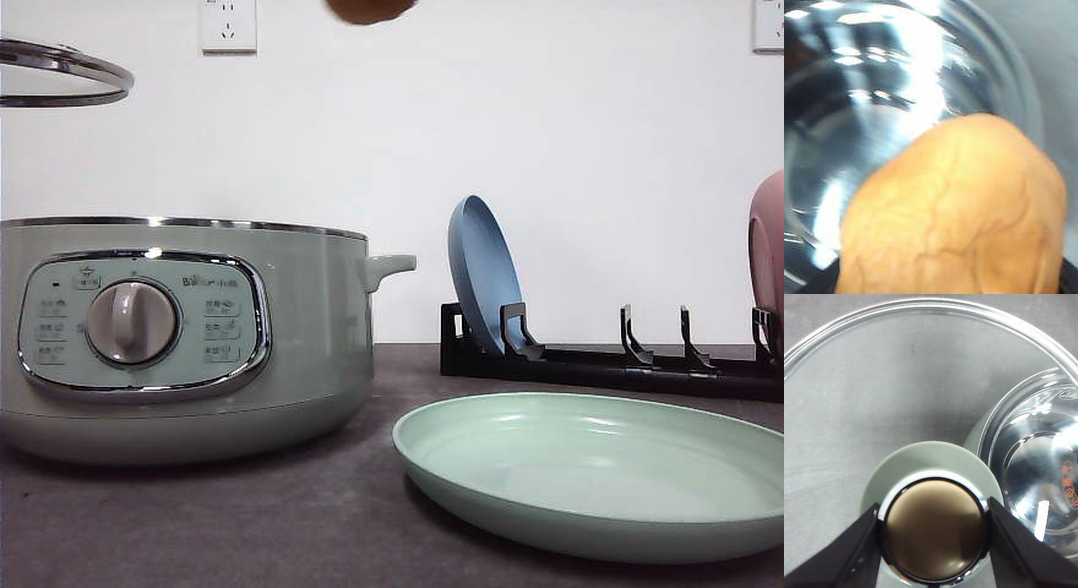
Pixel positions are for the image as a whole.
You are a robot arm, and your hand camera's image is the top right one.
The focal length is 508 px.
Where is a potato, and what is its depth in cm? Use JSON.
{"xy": [952, 265], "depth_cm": 8.6}
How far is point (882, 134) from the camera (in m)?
0.41
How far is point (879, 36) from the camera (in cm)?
37.7
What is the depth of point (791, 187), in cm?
39.9
